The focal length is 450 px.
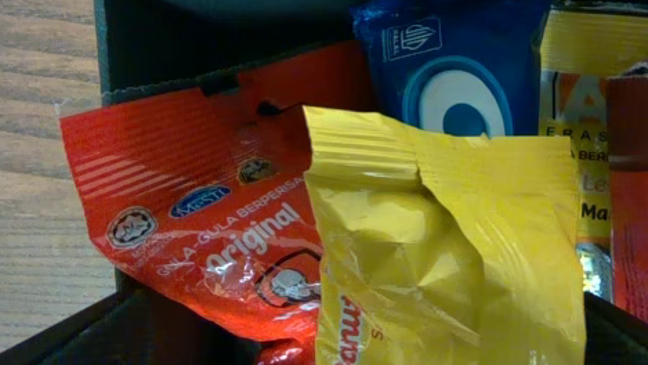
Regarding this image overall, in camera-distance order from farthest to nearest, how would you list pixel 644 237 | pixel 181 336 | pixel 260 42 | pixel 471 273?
pixel 260 42 → pixel 181 336 → pixel 644 237 → pixel 471 273

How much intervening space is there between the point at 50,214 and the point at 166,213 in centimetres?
11.2

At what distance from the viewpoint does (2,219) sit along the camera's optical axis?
18.3 centimetres

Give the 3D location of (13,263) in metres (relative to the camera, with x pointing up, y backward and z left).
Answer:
(-0.031, -0.185, 0.122)

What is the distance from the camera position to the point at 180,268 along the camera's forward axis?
9.6 centimetres

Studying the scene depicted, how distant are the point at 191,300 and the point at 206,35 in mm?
81

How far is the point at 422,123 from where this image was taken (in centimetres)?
11.5

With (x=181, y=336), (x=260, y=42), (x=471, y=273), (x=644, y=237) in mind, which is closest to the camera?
(x=471, y=273)

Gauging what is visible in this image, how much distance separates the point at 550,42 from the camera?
12.1 centimetres

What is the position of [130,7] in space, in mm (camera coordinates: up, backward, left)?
(40, -103, 44)

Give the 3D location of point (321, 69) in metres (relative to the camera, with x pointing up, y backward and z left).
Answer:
(0.034, -0.134, 0.001)

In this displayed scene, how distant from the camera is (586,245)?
0.401ft

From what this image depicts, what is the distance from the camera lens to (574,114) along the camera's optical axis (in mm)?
123

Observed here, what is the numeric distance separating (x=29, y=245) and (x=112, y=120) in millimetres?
122

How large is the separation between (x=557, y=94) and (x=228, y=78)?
0.303 ft

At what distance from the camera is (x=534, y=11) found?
11.6 cm

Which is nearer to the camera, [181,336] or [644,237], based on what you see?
[644,237]

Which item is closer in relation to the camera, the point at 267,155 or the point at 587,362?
the point at 587,362

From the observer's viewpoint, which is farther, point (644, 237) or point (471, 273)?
point (644, 237)

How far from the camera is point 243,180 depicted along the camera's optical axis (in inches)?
4.31

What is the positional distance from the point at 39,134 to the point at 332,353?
0.503ft

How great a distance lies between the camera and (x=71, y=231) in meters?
0.182

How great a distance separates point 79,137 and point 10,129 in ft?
0.388
